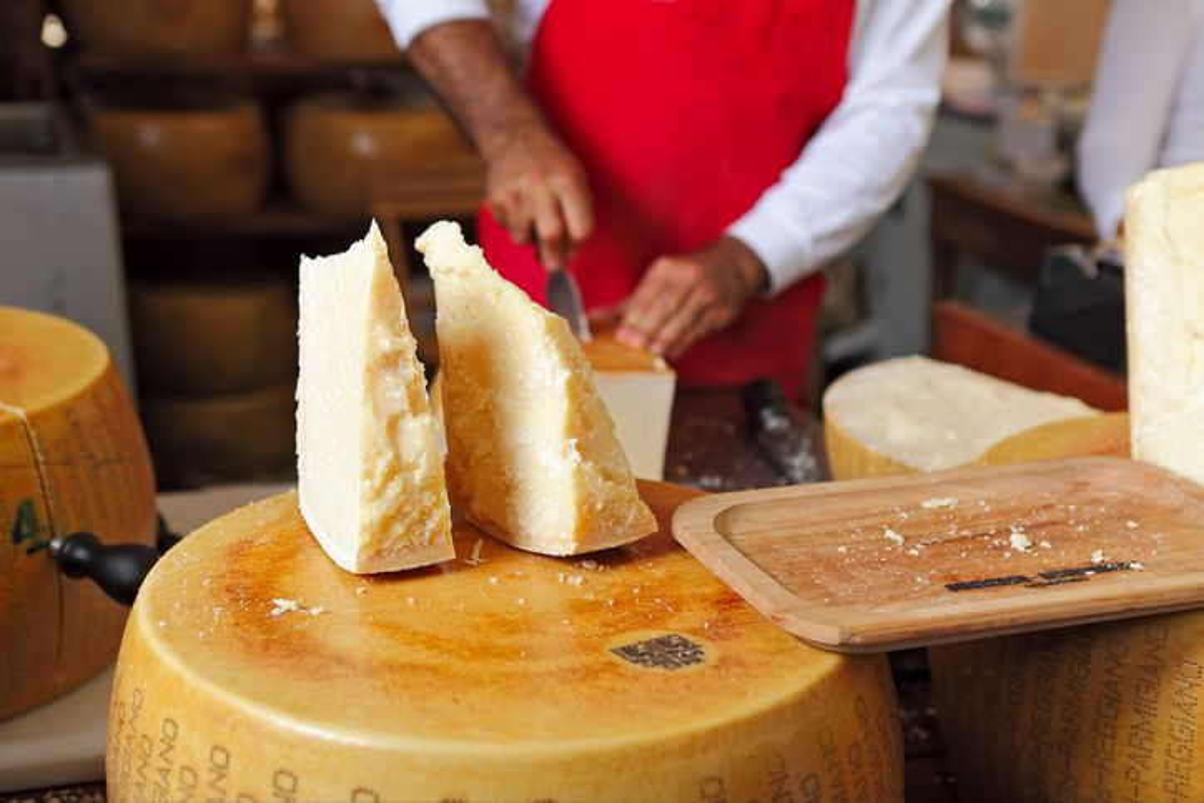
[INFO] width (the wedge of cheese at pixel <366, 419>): 7 centimeters
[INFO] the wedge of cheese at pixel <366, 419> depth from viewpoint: 111 centimeters
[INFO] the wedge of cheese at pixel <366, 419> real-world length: 17 centimeters
